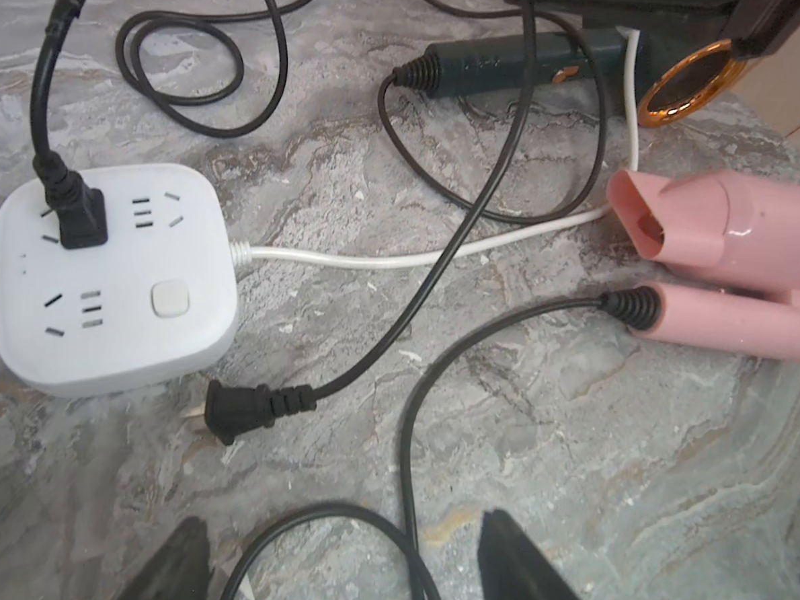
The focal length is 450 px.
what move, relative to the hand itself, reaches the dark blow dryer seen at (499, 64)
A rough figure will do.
right by 106 mm; up by 70 mm; forward by 276 mm

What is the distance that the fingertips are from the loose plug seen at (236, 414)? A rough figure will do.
109 mm

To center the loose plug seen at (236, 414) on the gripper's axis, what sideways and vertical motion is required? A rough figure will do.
left by 46 mm; down by 48 mm

